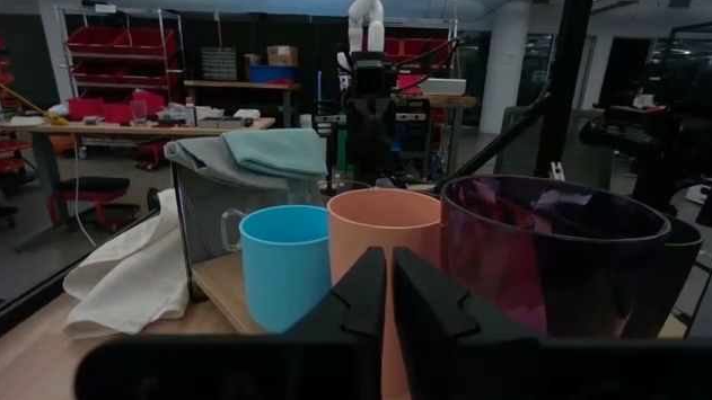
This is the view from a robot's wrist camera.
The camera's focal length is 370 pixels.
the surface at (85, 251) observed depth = 2414 mm
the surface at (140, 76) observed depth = 4874 mm
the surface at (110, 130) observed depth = 2201 mm
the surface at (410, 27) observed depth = 4885 mm
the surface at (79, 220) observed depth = 2685 mm
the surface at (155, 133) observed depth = 2192 mm
